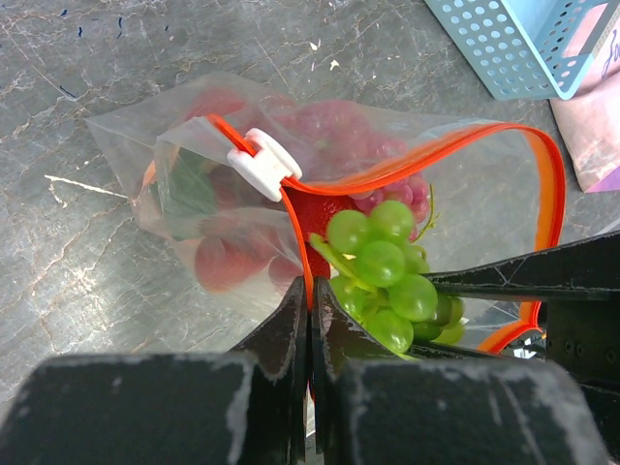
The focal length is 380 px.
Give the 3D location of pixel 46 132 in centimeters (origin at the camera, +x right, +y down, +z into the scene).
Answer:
(-18.9, -7.0, 26.2)

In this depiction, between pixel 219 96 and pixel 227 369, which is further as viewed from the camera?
pixel 219 96

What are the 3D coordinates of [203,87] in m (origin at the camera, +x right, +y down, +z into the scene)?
(-0.090, -0.116, 0.303)

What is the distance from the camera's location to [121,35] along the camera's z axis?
0.894 feet

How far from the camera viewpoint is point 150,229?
0.30 meters

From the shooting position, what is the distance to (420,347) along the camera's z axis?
0.518ft

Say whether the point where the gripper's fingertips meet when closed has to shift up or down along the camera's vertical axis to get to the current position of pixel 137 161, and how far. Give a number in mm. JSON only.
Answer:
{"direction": "up", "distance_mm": 74}

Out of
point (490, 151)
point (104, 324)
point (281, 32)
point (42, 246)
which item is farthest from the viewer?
point (490, 151)

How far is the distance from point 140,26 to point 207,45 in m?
0.05

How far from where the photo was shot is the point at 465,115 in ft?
1.43

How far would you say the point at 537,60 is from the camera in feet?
1.18

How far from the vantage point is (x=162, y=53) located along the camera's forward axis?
28.6 cm

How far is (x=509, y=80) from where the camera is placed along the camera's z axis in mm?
409

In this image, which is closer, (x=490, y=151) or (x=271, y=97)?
(x=271, y=97)

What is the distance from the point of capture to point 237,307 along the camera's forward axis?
0.34 metres

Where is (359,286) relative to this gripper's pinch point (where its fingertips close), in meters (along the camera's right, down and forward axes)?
(0.021, 0.004, 0.009)

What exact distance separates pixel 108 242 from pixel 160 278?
49 millimetres

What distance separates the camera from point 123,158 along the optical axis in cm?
28.6

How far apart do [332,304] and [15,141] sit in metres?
0.27

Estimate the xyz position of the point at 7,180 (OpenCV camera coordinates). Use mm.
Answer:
(-212, -35, 257)

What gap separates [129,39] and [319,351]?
0.958ft

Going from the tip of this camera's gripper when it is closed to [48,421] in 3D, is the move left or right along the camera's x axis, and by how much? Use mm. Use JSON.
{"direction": "left", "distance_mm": 19}

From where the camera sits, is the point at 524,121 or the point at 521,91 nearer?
the point at 521,91

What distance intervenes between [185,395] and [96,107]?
0.30m

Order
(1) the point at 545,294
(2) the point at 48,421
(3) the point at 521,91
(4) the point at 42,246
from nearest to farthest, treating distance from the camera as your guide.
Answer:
(2) the point at 48,421
(1) the point at 545,294
(4) the point at 42,246
(3) the point at 521,91

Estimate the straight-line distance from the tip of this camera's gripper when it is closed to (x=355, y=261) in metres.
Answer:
0.02

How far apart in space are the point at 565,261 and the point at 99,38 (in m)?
0.31
